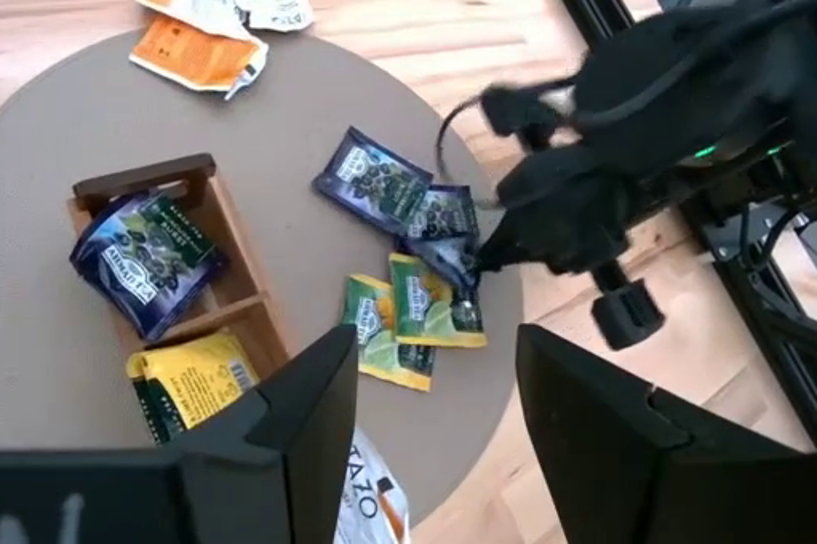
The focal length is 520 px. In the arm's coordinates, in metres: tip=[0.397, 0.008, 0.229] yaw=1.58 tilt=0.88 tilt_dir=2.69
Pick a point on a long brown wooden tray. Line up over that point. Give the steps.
Long brown wooden tray: at (139, 176)
Going straight down, the gripper lands at: (224, 435)
Offset right in the picture ≈ -0.069 m
Offset up in the picture ≈ 0.118 m
Picture right, in the arm's axes = (cos(yaw), sin(yaw)) = (cos(1.58), sin(1.58)) = (-0.009, 1.000)
Picture up, in the arm's axes = (-sin(yaw), cos(yaw)) = (-1.000, -0.009)
Move = offset right × picture right + offset up × picture up = -0.069 × (-0.009, 1.000) + 0.118 × (-1.000, -0.009) = (-0.117, -0.070) m
Target = tip + move = (0.397, 0.008) + (-0.117, -0.070) = (0.280, -0.062) m
Distance to move = √((-0.117)² + (-0.070)²) = 0.136 m
Already lined up (within 0.02 m)? 0.136 ≥ 0.02, so no
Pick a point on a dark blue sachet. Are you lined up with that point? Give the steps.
Dark blue sachet: at (151, 256)
Going straight down, the gripper lands at: (224, 435)
Offset right in the picture ≈ -0.056 m
Offset up in the picture ≈ 0.079 m
Picture right, in the arm's axes = (cos(yaw), sin(yaw)) = (cos(1.58), sin(1.58)) = (-0.009, 1.000)
Picture up, in the arm's axes = (-sin(yaw), cos(yaw)) = (-1.000, -0.009)
Move = offset right × picture right + offset up × picture up = -0.056 × (-0.009, 1.000) + 0.079 × (-1.000, -0.009) = (-0.078, -0.057) m
Target = tip + move = (0.397, 0.008) + (-0.078, -0.057) = (0.319, -0.049) m
Distance to move = √((-0.078)² + (-0.057)²) = 0.097 m
Lined up (within 0.02 m)? 0.097 ≥ 0.02, so no
